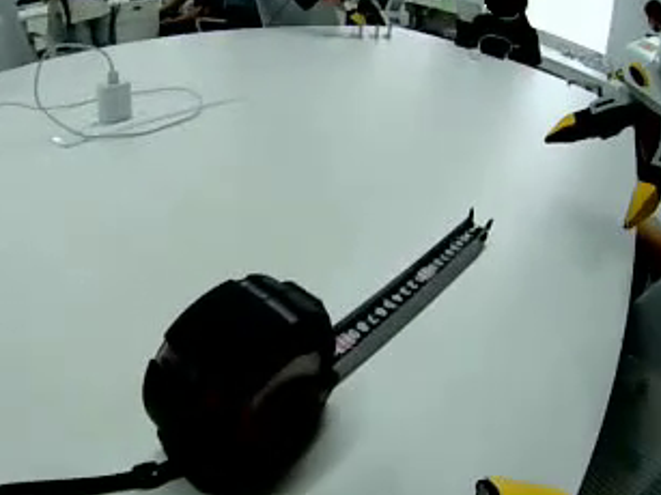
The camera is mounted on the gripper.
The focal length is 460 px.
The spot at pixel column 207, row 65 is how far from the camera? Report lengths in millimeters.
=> 883
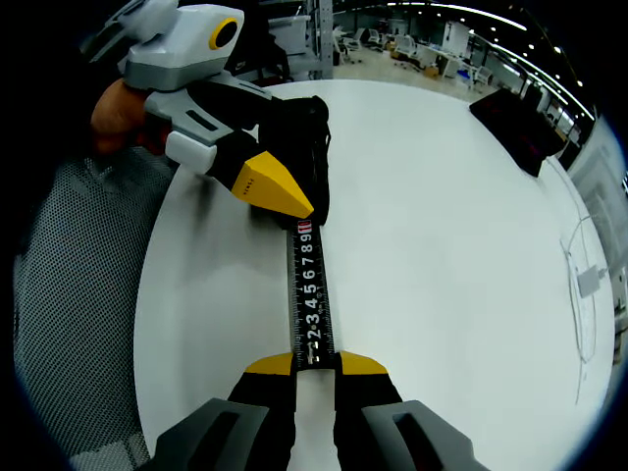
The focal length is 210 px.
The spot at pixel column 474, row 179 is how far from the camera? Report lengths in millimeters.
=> 187
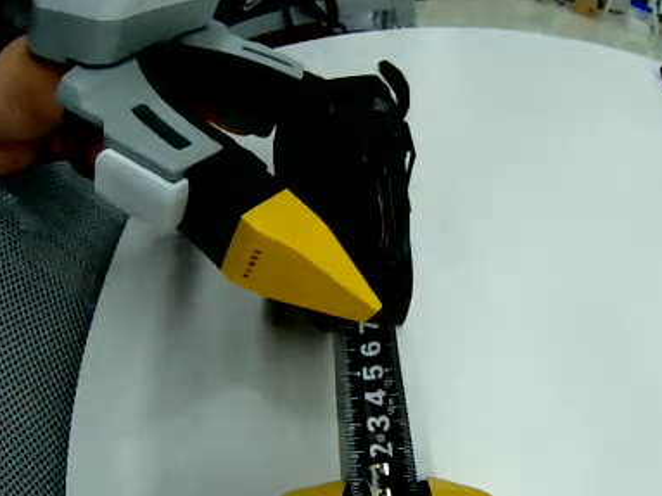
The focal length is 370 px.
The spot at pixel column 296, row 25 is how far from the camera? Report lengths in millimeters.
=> 923
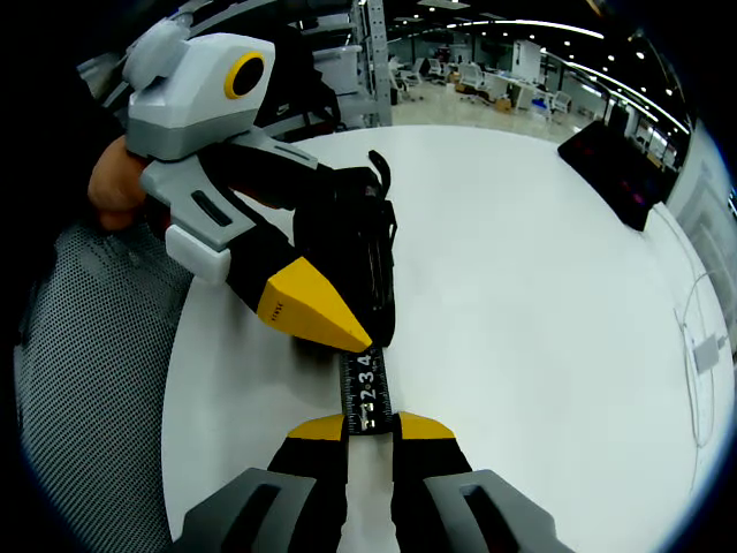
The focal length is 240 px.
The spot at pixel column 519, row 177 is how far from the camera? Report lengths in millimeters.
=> 237
